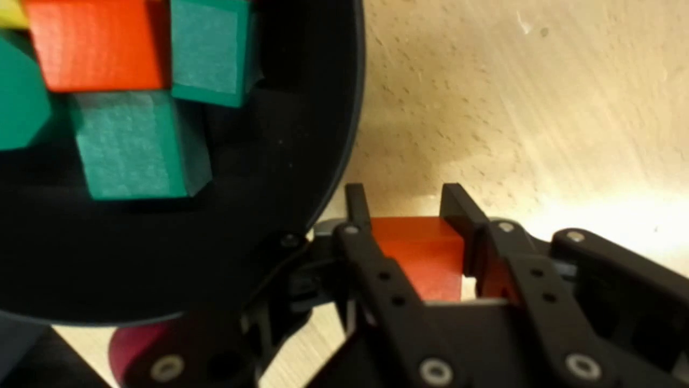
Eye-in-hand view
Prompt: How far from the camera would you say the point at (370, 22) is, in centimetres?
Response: Close to 17.2cm.

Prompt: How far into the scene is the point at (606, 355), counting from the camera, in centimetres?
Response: Looks like 7.0cm.

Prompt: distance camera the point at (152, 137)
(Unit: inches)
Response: I'd estimate 5.5in.

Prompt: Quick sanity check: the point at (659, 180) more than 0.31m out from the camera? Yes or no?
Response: no

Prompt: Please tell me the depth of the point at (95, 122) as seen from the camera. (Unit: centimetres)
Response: That's 13.8cm.

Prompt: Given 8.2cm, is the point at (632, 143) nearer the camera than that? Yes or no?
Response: no

